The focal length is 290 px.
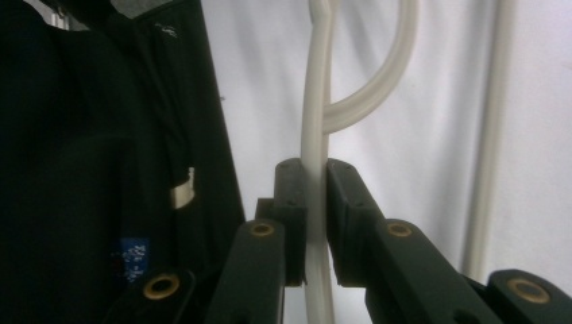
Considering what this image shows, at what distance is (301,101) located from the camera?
18.8 cm

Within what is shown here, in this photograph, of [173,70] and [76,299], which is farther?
[173,70]

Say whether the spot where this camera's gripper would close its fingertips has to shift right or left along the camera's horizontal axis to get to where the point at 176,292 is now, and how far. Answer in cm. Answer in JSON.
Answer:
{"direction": "left", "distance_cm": 2.9}

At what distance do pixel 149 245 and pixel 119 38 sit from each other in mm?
223

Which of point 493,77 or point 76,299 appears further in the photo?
point 76,299

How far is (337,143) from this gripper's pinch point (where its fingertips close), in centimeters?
7.1

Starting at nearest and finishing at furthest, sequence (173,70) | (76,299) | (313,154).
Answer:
(313,154)
(76,299)
(173,70)

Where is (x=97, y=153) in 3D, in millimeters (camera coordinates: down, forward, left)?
(-7, 240, 154)

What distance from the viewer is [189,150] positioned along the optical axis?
0.27m

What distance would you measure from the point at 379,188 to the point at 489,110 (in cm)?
7.4

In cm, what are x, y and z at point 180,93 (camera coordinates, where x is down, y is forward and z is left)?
(-6.7, 28.8, 10.4)

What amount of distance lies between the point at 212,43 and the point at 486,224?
207mm

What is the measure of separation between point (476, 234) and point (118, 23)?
14.96 inches

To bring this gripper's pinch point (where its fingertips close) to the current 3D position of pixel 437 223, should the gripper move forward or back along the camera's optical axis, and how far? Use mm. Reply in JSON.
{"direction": "forward", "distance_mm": 43}

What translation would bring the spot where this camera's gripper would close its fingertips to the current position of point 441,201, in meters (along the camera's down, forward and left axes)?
(0.015, 0.045, -0.075)

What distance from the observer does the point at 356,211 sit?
75mm

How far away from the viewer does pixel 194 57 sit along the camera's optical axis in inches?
11.45

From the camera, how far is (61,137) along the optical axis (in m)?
0.24

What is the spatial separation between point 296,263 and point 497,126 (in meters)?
0.15

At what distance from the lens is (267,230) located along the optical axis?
70 mm

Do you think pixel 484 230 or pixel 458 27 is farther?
pixel 458 27

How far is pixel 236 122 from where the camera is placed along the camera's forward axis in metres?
0.20

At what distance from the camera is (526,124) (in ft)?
0.51

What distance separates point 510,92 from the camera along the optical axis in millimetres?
160

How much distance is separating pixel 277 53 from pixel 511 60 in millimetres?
139

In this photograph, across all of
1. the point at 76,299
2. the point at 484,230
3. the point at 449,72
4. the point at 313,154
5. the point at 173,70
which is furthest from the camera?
the point at 173,70

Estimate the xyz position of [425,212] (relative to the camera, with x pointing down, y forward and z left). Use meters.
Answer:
(0.027, 0.158, -0.076)
